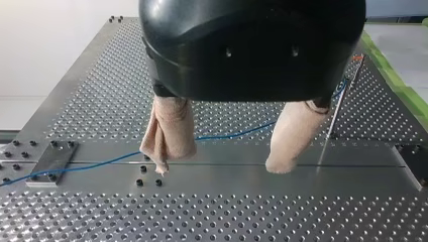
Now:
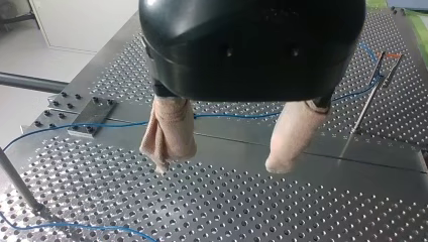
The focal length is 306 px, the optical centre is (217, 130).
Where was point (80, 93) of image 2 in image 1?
[35, 139]
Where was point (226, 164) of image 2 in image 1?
[211, 191]
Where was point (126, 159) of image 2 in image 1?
[99, 204]
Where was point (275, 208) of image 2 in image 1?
[271, 228]
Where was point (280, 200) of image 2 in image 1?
[274, 218]
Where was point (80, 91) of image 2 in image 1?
[34, 137]
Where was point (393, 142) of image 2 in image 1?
[367, 142]
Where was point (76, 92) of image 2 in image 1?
[30, 138]
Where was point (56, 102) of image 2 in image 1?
[7, 153]
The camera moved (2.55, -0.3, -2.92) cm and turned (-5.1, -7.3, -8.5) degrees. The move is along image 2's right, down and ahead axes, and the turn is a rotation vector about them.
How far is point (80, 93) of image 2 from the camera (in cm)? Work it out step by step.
In image 1: (35, 139)
Lens distortion: small
Without the rotation = (35, 139) rotated by (5.1, 7.3, 8.5) degrees = (86, 89)
Disparity in x = 86 − 80 = 6 px, too small to triangulate
Depth by eye ≈ 63.6 cm
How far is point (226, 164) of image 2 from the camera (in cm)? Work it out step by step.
In image 1: (211, 191)
Lens distortion: small
Without the rotation = (211, 191) rotated by (5.1, 7.3, 8.5) degrees = (243, 165)
Disparity in x = 243 − 226 = 17 px
Pixels from centre = 243 − 217 = 26 px
Depth = (focal length × move right − pixels from centre × move ahead) / disparity = (306 × 2.55 − 26 × (-2.92)) / 17 = (780.3 − (-75.92)) / 17 = 856.22 / 17 = 50.4 cm
